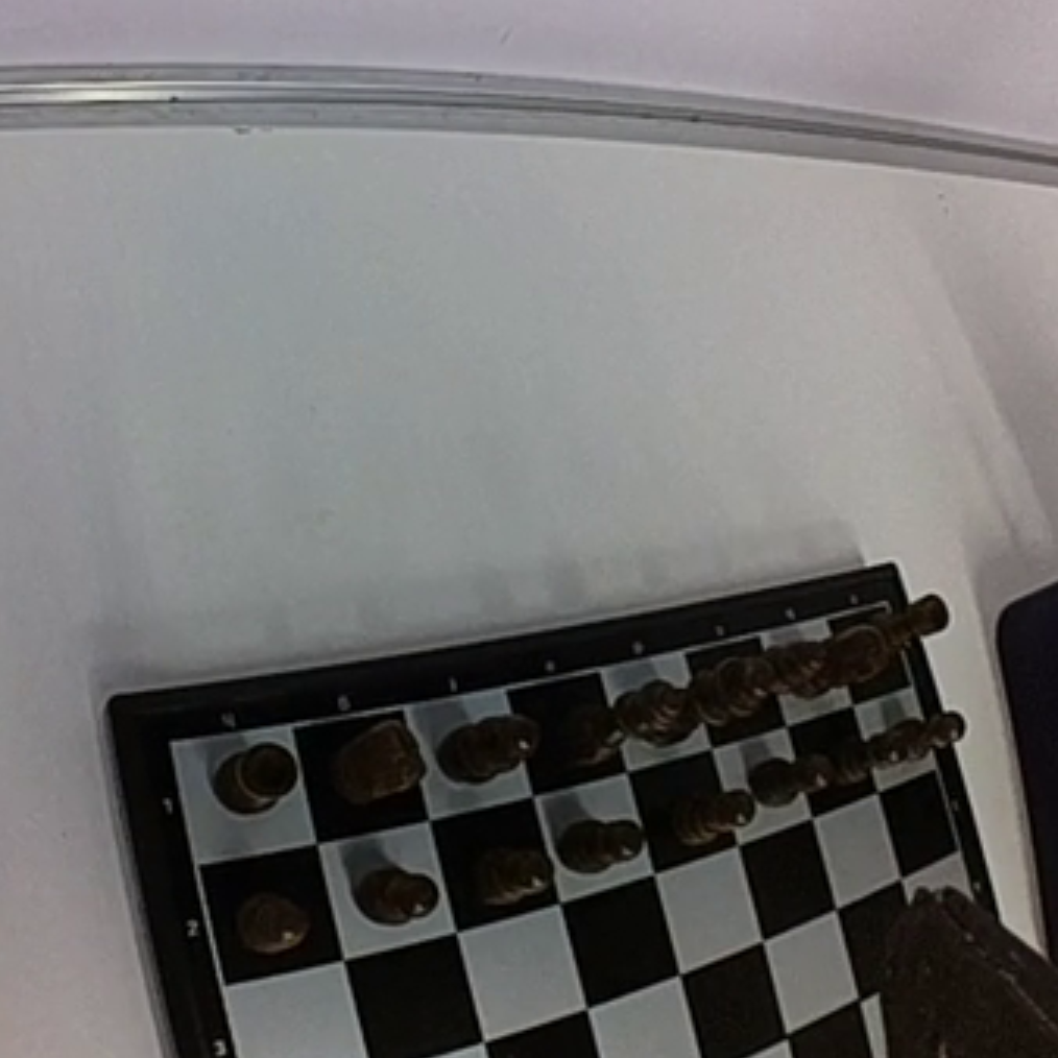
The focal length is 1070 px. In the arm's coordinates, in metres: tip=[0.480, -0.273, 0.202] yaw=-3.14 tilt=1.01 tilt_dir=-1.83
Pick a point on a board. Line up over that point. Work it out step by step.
Board: at (655, 1025)
Where the gripper would land: (167, 967)
Offset right in the image: about 0.136 m
Offset up in the image: about -0.015 m
Image right, in the arm's axes = (cos(yaw), sin(yaw)) = (cos(-3.14), sin(-3.14)) = (-1.000, -0.002)
Image up, in the arm's axes = (-sin(yaw), cos(yaw)) = (0.002, -1.000)
Move = offset right * image right + offset up * image up = 0.136 * (-1.000, -0.002) + (-0.015) * (0.002, -1.000) = (-0.136, 0.015) m
Target = tip + move = (0.480, -0.273) + (-0.136, 0.015) = (0.344, -0.258) m
Distance to move = sqrt((-0.136)^2 + 0.015^2) = 0.137 m
Lined up already (within 0.02 m)? 0.137 >= 0.02, so no
